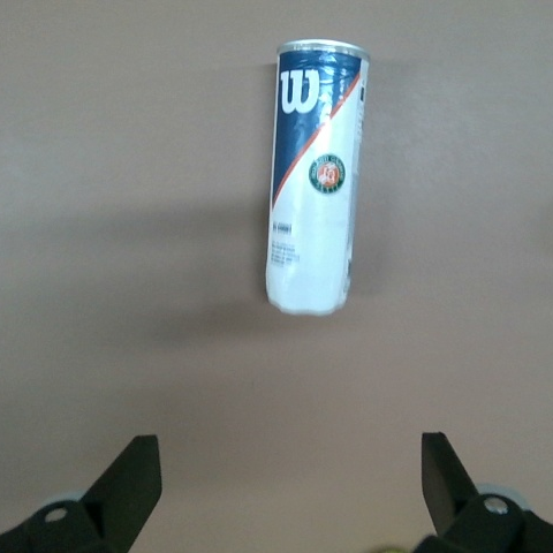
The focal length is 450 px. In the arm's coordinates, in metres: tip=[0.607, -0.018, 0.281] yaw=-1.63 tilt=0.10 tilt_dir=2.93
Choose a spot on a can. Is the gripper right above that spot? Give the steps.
Can: pixel (322, 74)
Spot straight below the gripper: (308, 296)
Offset right in the picture ~ 0.012 m
Offset up in the picture ~ 0.171 m
Picture right, in the arm's axes = (cos(yaw), sin(yaw)) = (cos(-1.63), sin(-1.63)) = (-0.059, -0.998)
Picture up, in the arm's axes = (-sin(yaw), cos(yaw)) = (0.998, -0.059)
Move = offset right * picture right + offset up * picture up = 0.012 * (-0.059, -0.998) + 0.171 * (0.998, -0.059) = (0.170, -0.022) m
New position = tip + move = (0.607, -0.018) + (0.170, -0.022) = (0.777, -0.040) m
Length of the move = sqrt(0.170**2 + (-0.022)**2) = 0.171 m
Lined up (within 0.02 m)? 0.171 >= 0.02, so no
